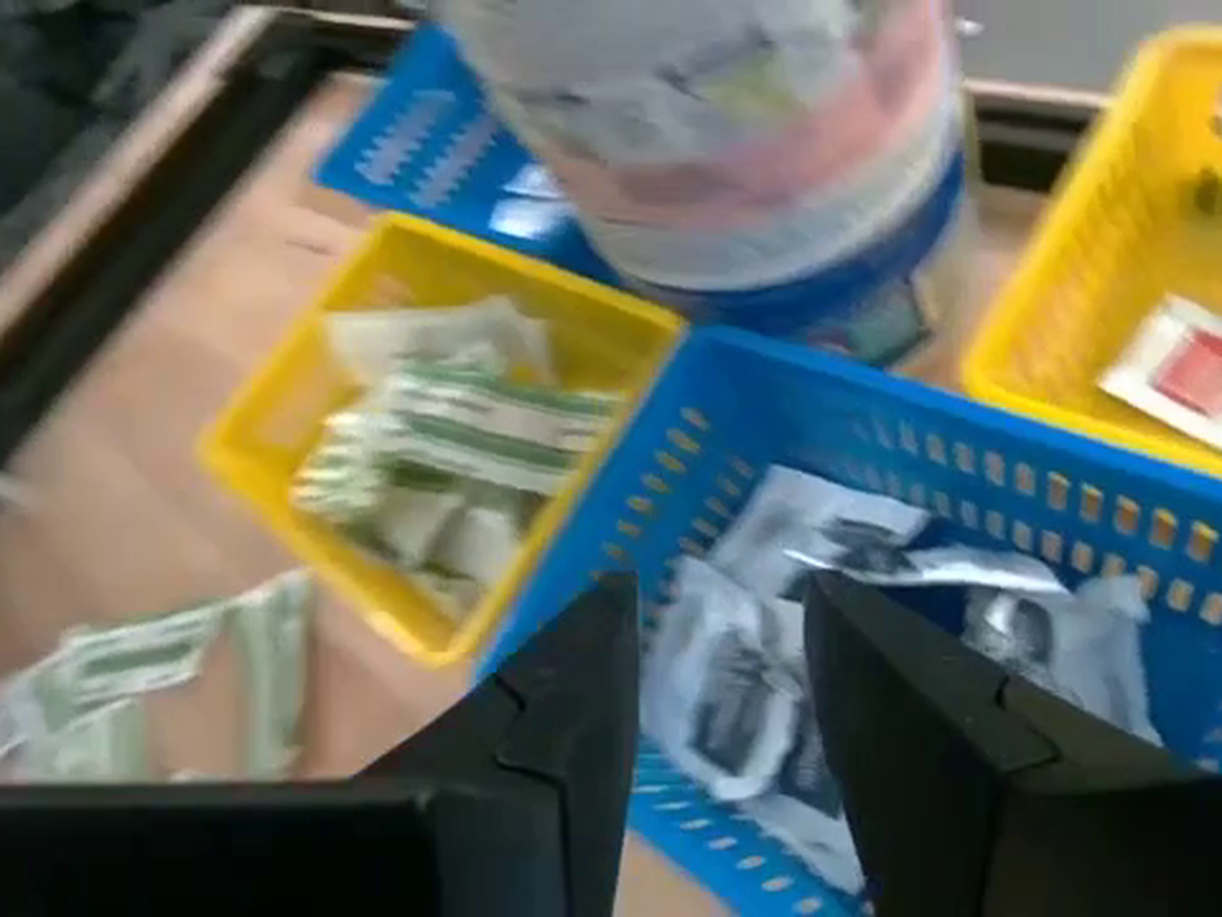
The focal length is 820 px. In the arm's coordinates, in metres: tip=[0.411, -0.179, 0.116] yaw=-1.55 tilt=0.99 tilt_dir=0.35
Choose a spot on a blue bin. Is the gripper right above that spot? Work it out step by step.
Blue bin: at (1022, 640)
Where the gripper would land: (915, 760)
Gap right in the picture ~ 0.031 m
Gap up in the picture ~ 0.015 m
Picture right, in the arm's axes = (cos(yaw), sin(yaw)) = (cos(-1.55), sin(-1.55)) = (0.021, -1.000)
Picture up, in the arm's axes = (-sin(yaw), cos(yaw)) = (1.000, 0.021)
Move = gap right * picture right + gap up * picture up = 0.031 * (0.021, -1.000) + 0.015 * (1.000, 0.021) = (0.016, -0.031) m
Target = tip + move = (0.411, -0.179) + (0.016, -0.031) = (0.427, -0.210) m
Length of the move = sqrt(0.016**2 + (-0.031)**2) = 0.035 m
Lined up (within 0.02 m)? 0.035 >= 0.02, so no
